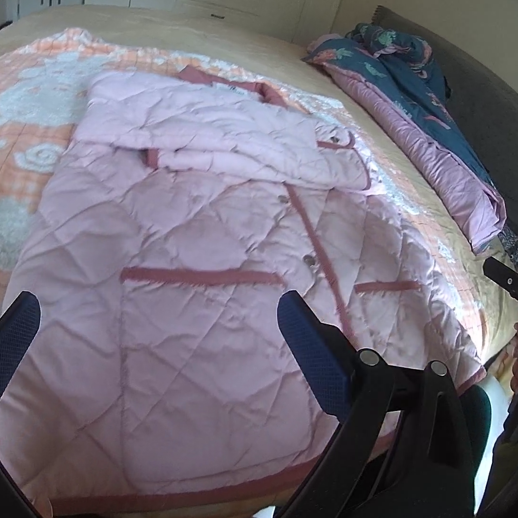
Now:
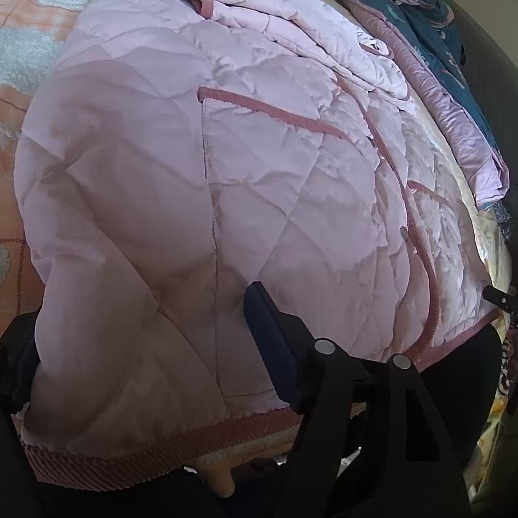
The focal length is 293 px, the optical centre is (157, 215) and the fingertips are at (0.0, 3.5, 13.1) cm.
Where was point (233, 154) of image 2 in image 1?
[139, 326]
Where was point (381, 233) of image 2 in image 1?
[292, 362]
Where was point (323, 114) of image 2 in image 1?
[250, 255]
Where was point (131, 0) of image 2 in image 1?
[85, 168]
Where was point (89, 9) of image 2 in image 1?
[49, 187]
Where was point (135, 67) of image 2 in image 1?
[75, 255]
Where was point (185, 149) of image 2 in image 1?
[103, 327]
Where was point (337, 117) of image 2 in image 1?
[266, 252]
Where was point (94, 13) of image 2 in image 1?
[51, 195]
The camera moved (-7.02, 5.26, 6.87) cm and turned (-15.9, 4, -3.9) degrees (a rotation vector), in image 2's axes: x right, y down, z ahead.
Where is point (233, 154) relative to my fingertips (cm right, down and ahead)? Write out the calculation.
Same point in image 1: (139, 326)
Lens distortion: small
Without the rotation = (139, 326) rotated by (15.9, -4, 3.9) degrees = (116, 238)
Parallax in x = 116 - 233 = -117 px
Pixels from centre = 116 - 157 = -41 px
Depth = (focal length * move right - pixels from centre * move ahead) / parallax = (293 * (-7.02) - (-41) * 6.87) / (-117) = (-2056.86 - (-281.67)) / (-117) = -1775.19 / (-117) = 15.2 cm
Right of the camera ~ 4.1 cm
Down from the camera ~ -3.3 cm
From the fingertips = (right, down, depth) - fingertips = (4.1, -3.3, 15.2) - (0.0, 3.5, 13.1) = (4.1, -6.8, 2.1) cm
Between the fingers? no
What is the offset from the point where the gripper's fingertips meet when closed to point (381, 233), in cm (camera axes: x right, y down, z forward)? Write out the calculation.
Same point in image 1: (292, 362)
Lens distortion: too large to triangulate
Estimated depth ~ 16.3 cm
Right of the camera ~ 16.0 cm
Down from the camera ~ 1.3 cm
From the fingertips = (right, down, depth) - fingertips = (16.0, 1.3, 16.3) - (0.0, 3.5, 13.1) = (16.0, -2.2, 3.2) cm
Between the fingers? no
